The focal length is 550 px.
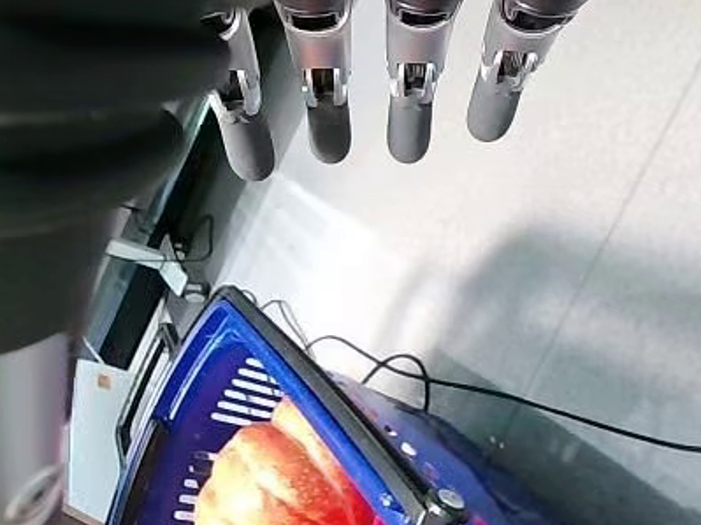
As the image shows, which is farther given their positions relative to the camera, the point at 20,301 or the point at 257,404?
the point at 257,404

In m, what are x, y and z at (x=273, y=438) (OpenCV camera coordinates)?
(-0.070, 0.159, 0.500)

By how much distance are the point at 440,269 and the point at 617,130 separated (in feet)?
1.00

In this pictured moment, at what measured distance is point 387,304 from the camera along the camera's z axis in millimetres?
933

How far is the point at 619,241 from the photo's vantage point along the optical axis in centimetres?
63.1

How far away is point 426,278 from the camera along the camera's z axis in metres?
0.87

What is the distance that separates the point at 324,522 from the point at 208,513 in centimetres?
10.2

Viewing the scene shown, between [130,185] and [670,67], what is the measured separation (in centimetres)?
74.0

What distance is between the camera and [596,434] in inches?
22.99

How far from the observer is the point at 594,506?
559 mm

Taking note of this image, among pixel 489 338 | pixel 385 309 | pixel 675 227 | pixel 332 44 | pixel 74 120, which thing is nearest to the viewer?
pixel 74 120

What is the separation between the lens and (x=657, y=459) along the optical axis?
528 millimetres

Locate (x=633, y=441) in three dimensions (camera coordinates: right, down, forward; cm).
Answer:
(28.7, 18.2, 55.2)

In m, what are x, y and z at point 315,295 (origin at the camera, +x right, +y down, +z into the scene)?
(-0.072, 0.068, 1.133)

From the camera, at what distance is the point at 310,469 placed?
0.48 metres

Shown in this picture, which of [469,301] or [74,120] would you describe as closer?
[74,120]

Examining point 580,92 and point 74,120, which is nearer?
point 74,120

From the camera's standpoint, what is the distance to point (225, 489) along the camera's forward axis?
0.48 metres

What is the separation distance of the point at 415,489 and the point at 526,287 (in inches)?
19.63

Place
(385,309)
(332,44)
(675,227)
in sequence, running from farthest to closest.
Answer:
1. (385,309)
2. (675,227)
3. (332,44)

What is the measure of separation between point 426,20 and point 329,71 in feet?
0.10

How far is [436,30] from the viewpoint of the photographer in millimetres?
138
